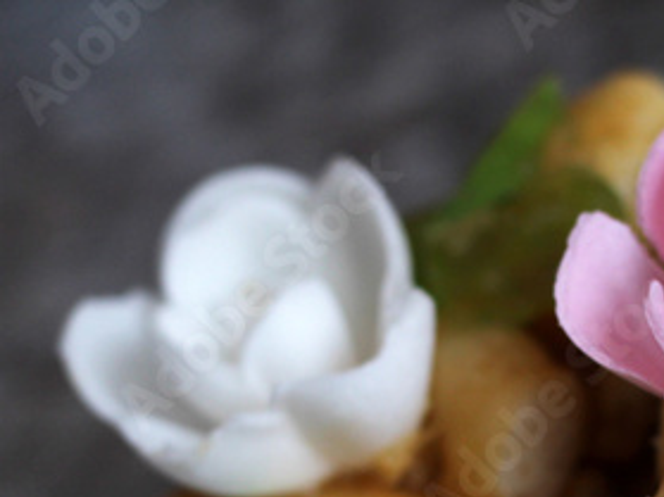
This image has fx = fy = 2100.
Tell me the width of the white sugar flower located at 265,336 in the real world. Measure in inches. Answer in JSON. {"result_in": 1.5}
I want to know how far the white sugar flower located at 265,336 is from the camera. Measure in inches. Answer in JSON. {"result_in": 9.0}
